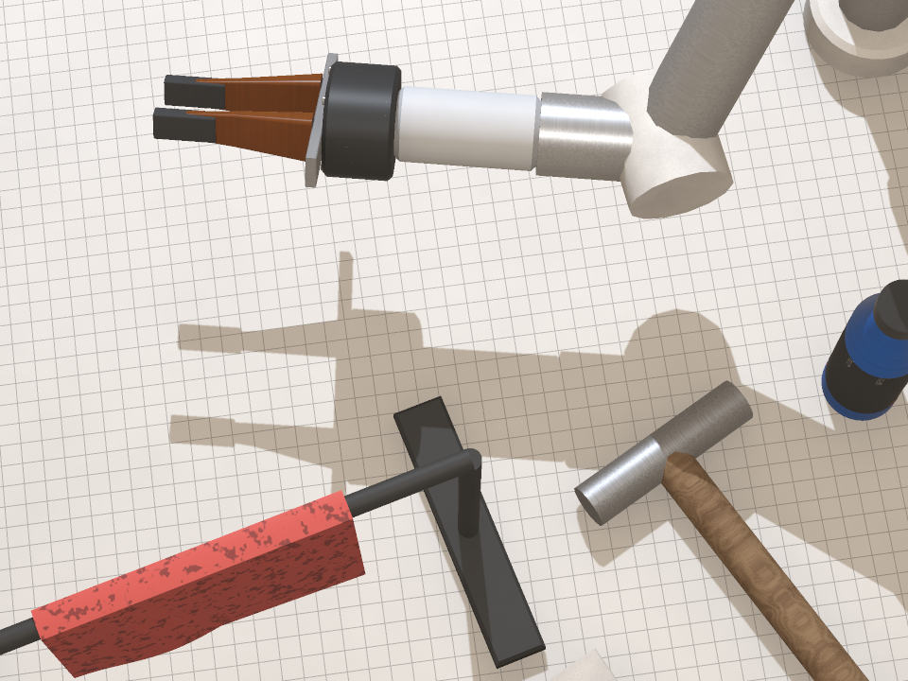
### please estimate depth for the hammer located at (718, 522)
1.29m

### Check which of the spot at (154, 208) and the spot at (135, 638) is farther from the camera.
the spot at (154, 208)

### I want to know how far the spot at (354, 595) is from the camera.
1.30m

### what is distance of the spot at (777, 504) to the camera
1.32m

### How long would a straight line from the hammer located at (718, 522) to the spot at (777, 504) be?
0.05m

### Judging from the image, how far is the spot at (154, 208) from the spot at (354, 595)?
0.27m

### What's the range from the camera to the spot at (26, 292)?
1.36m

